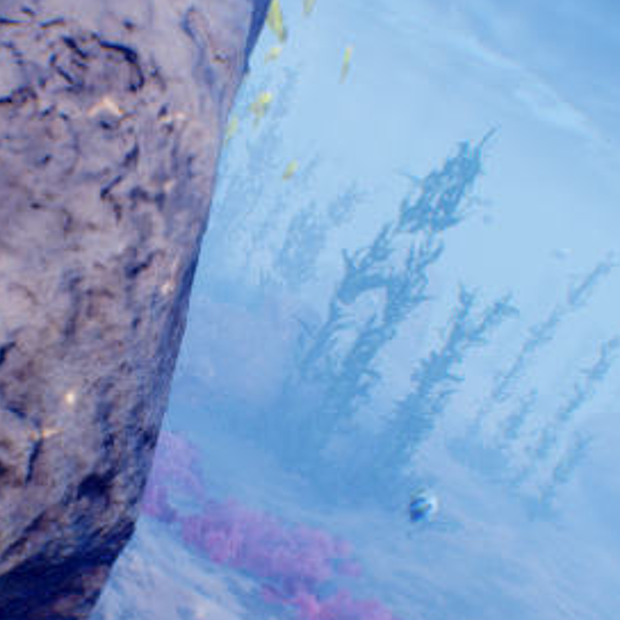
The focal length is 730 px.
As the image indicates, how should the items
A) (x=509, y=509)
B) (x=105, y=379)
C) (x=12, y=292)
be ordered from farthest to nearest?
1. (x=509, y=509)
2. (x=105, y=379)
3. (x=12, y=292)

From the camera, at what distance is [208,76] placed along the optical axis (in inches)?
164

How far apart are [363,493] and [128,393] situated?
15.1 m

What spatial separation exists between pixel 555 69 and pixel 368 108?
1544 inches

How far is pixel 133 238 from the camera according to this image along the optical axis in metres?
3.75

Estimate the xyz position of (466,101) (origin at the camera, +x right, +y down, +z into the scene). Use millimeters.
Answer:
(8000, -11114, 43088)

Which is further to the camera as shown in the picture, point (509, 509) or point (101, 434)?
point (509, 509)

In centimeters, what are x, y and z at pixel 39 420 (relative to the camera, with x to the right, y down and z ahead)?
(-133, 54, 335)

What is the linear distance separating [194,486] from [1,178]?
38.2 ft

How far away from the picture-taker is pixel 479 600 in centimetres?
1511

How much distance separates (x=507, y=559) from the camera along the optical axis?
17986mm

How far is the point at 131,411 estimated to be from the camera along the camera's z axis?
12.3 feet

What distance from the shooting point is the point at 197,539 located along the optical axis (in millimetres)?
10715

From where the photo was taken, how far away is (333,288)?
36.2 meters

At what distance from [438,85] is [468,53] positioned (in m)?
9.39

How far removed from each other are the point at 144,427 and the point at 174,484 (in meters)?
11.0

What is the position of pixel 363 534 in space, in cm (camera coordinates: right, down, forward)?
(107, 501, 1609)

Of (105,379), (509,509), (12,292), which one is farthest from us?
(509,509)

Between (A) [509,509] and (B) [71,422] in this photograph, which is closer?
(B) [71,422]

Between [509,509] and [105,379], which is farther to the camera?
[509,509]

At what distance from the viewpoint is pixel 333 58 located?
52.4 m

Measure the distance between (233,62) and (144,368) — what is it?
1860 millimetres

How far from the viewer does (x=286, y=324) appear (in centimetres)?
2251
